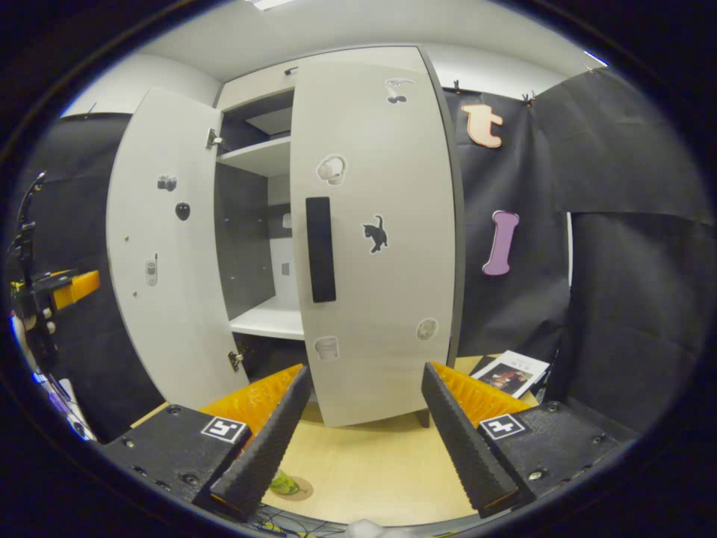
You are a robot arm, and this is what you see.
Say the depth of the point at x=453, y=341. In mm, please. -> Approximately 401 mm.
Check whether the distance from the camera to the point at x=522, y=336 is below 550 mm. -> No.
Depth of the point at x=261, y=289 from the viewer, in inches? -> The camera is 26.0 in from the point at x=261, y=289.
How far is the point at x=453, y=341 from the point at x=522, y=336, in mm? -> About 770 mm.
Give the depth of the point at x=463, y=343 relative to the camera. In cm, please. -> I'd estimate 96.4 cm.
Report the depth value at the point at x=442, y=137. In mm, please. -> It's roughly 328 mm from the lens.
